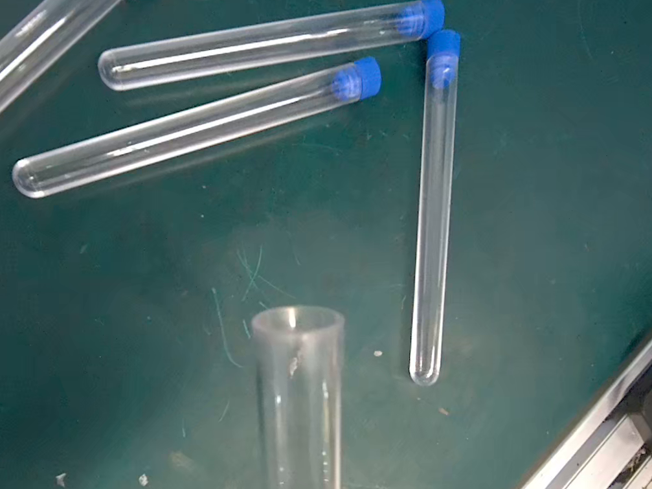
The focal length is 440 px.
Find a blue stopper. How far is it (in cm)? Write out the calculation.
Location: (421, 17)
Opposite edges: (396, 27), (444, 11)
Span in the image = sqrt((444 - 396)^2 + (27 - 11)^2) = 51 px
Actual span ≈ 2.4 cm
Depth = focal length * actual span / span in the image = 440 * 2.4 / 51 = 20.7 cm
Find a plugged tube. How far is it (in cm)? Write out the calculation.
Location: (146, 144)
Opposite edges: (14, 183), (379, 74)
Span in the image = sqrt((379 - 14)^2 + (183 - 74)^2) = 381 px
Actual span ≈ 16.0 cm
Depth = focal length * actual span / span in the image = 440 * 16.0 / 381 = 18.5 cm
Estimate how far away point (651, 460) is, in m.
0.26
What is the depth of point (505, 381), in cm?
22.9
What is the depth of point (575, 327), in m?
0.24
